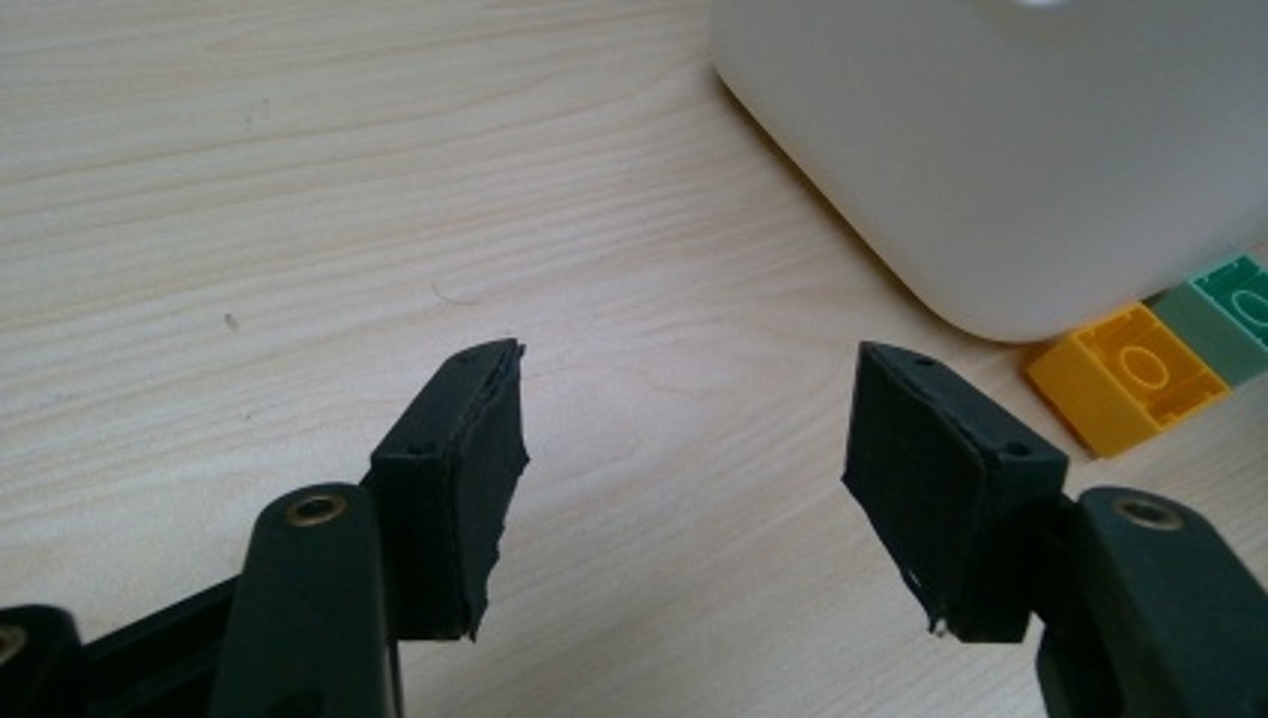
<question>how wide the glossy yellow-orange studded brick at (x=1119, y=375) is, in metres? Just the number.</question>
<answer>0.037</answer>
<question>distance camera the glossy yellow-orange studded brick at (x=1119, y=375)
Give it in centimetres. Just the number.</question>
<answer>17.1</answer>
